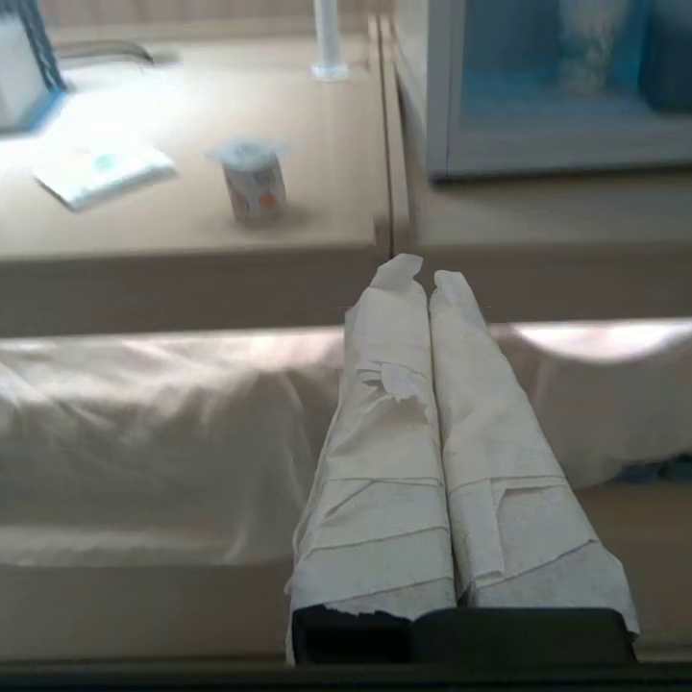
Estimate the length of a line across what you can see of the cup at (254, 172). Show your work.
Physical size ~ 7.5 cm
Endpoints: (241, 140), (274, 217)
Size in the image = sqrt((274 - 241)**2 + (217 - 140)**2) = 84 px
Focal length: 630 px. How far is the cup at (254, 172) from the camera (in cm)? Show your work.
Distance = focal length * physical size / size in the image = 630 * 7.5 / 84 = 56.2 cm
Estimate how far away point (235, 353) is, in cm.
87.9
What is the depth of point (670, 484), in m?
0.93
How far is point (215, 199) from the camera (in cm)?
63.2
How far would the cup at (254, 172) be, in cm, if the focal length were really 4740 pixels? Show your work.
Distance = focal length * physical size / size in the image = 4740 * 7.5 / 84 = 423.2 cm
